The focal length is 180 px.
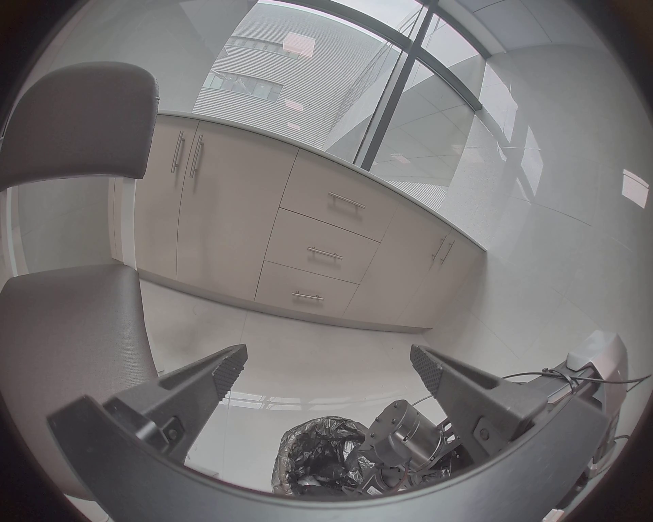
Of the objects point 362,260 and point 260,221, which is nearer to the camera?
point 260,221

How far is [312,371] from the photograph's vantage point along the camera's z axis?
67.4 cm

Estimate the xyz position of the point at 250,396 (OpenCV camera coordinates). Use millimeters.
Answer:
(-260, 463, 486)

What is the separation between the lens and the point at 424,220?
74.2 cm

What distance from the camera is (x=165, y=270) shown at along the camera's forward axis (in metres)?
0.61

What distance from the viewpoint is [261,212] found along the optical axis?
606 mm

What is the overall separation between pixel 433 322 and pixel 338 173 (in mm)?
1182

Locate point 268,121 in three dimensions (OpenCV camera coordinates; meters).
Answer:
(-0.363, -0.881, 0.887)

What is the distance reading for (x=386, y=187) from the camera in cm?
64.6

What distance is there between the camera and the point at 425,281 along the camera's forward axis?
91.3 cm

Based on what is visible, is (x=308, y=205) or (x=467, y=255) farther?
(x=467, y=255)

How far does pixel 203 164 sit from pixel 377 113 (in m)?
1.08

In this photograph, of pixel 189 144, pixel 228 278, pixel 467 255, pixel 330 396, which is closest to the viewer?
pixel 189 144

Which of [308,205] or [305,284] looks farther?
[305,284]

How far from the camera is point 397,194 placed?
66.5 centimetres

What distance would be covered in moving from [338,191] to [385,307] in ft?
2.18

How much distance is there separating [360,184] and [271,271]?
1.629ft

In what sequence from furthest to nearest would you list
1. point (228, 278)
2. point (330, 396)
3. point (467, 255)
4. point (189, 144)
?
point (467, 255) > point (228, 278) > point (330, 396) > point (189, 144)

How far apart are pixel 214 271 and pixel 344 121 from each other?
1174 millimetres

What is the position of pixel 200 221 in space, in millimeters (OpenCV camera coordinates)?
(-478, -154, 570)

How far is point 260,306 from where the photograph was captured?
33.29 inches

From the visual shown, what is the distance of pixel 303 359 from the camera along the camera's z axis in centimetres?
72.1

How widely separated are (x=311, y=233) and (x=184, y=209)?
1.643ft
